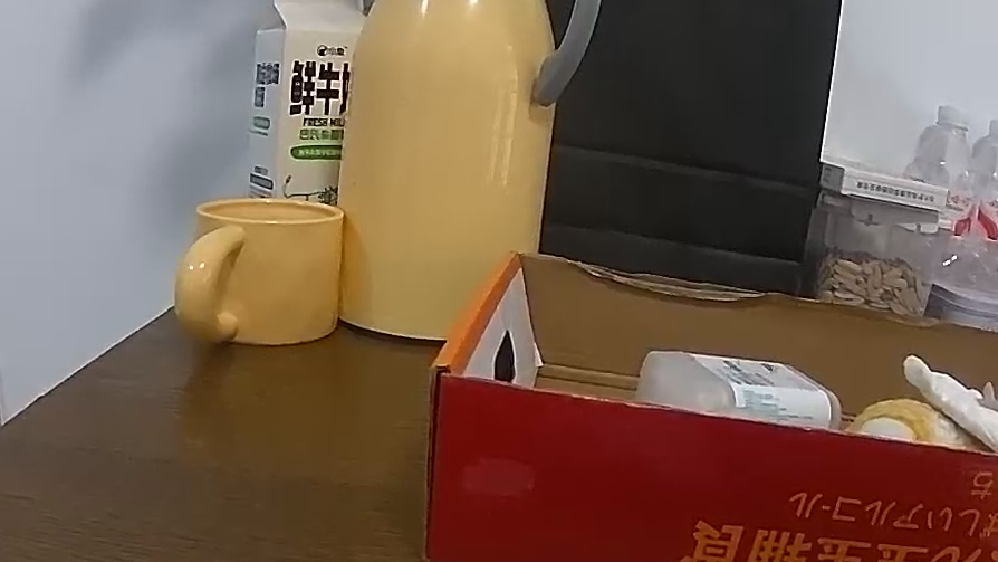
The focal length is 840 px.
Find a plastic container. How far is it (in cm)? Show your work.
Pixel: (673, 377)
Opposite edges: (640, 374), (838, 401)
Apparent size = √((838 − 640)² + (401 − 374)²) = 200 px
Physical size ≈ 9.8 cm
Depth = focal length × physical size ÷ apparent size = 840 × 9.8 ÷ 200 = 41.2 cm
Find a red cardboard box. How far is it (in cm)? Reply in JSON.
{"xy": [567, 483], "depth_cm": 26.6}
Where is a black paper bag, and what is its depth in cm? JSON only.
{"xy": [692, 110], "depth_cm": 63.4}
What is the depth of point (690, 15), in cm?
61.2
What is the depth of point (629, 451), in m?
0.261
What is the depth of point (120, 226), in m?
0.764
